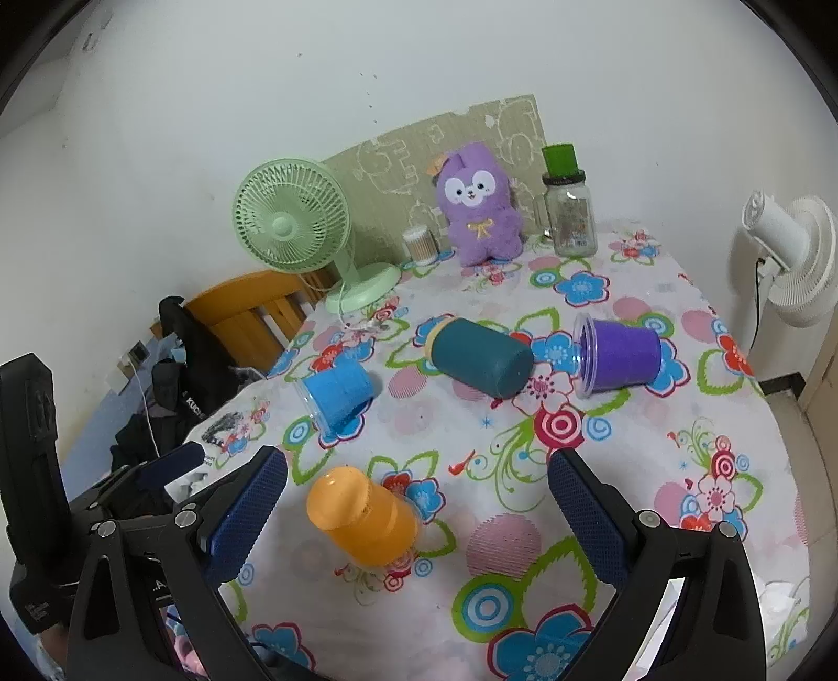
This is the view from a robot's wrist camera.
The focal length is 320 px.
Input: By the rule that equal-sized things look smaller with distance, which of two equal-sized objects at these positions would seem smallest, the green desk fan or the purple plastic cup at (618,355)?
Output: The green desk fan
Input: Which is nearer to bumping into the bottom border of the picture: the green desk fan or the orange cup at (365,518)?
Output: The orange cup
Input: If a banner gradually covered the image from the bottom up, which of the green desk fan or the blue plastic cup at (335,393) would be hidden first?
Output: The blue plastic cup
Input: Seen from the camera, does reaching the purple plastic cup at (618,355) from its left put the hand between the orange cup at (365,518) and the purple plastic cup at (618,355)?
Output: Yes
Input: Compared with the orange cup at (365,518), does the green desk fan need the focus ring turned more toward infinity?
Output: Yes
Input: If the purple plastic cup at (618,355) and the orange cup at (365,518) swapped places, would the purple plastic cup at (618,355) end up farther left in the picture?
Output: Yes
